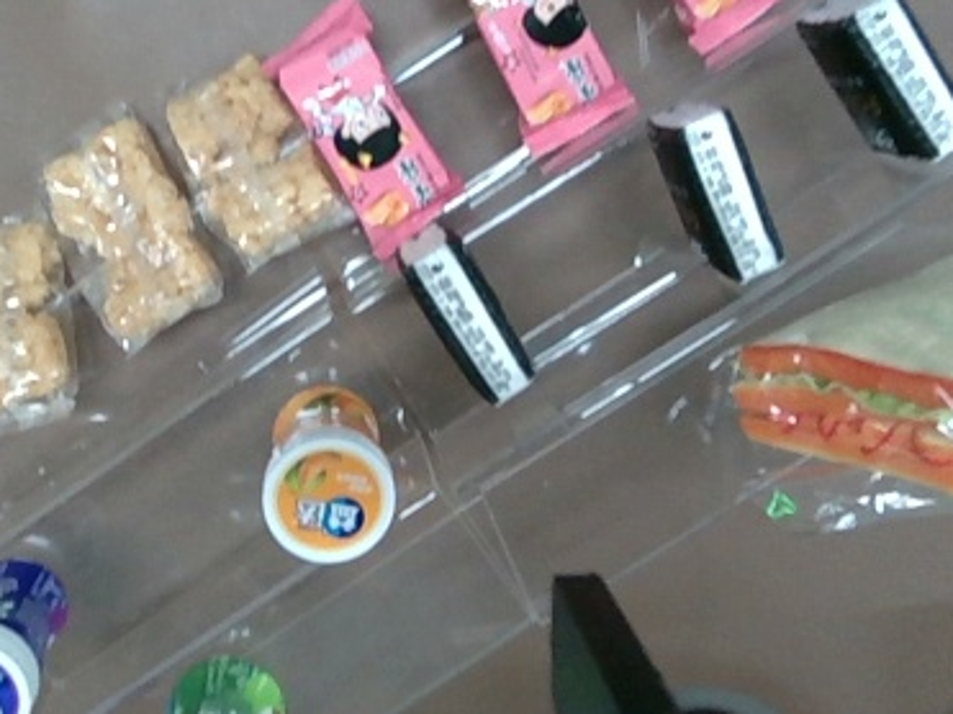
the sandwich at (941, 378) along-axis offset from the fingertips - 6.9 inches.
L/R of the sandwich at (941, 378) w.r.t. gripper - Right.
